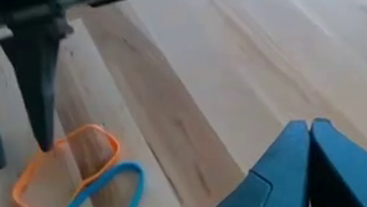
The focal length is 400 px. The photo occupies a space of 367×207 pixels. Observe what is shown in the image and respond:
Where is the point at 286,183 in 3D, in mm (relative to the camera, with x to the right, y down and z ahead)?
(17, 13, 67)

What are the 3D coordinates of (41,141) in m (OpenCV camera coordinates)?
(-0.081, 0.021, 0.266)

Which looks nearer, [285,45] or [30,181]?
[30,181]

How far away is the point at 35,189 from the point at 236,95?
0.468ft

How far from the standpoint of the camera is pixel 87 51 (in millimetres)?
347

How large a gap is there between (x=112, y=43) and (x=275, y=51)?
0.135 meters

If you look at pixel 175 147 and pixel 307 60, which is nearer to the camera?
pixel 175 147

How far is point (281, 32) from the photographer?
0.343 meters

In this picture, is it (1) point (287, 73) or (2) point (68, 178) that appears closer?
(2) point (68, 178)

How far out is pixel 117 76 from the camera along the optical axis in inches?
12.85

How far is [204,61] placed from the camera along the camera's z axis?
329 millimetres

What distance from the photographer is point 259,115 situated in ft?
0.956

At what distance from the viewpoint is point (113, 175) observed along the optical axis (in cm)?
27.4

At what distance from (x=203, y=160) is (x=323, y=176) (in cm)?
19.7

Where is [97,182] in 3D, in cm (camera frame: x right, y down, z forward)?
(-5.0, 4.8, 27.0)

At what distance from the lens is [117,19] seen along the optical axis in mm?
369

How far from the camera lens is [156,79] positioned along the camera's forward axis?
1.057 ft

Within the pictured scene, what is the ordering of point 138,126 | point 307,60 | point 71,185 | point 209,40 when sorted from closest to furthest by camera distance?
1. point 71,185
2. point 138,126
3. point 307,60
4. point 209,40

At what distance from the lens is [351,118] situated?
11.06 inches

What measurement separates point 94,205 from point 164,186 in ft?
0.135

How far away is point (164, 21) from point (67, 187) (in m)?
0.161

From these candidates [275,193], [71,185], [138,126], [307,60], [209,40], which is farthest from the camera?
[209,40]

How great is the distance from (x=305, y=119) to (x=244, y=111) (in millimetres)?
45
